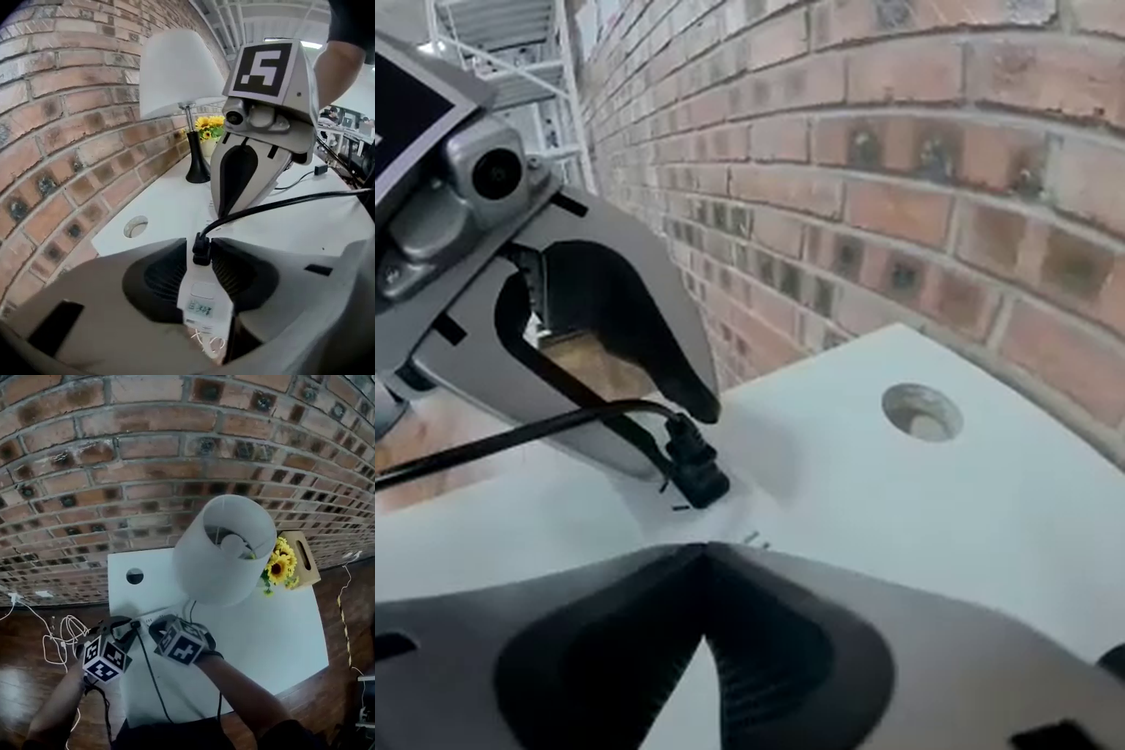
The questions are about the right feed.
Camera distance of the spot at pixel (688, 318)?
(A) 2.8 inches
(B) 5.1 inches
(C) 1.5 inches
B
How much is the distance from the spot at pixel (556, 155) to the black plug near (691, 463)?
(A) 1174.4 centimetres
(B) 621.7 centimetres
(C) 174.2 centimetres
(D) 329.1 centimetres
C
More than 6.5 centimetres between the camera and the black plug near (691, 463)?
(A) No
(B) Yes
B
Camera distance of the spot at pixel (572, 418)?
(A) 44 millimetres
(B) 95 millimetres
B
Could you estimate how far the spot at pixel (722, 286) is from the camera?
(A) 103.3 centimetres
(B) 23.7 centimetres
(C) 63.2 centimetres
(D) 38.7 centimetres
C
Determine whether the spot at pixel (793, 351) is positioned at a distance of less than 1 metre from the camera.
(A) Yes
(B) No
A
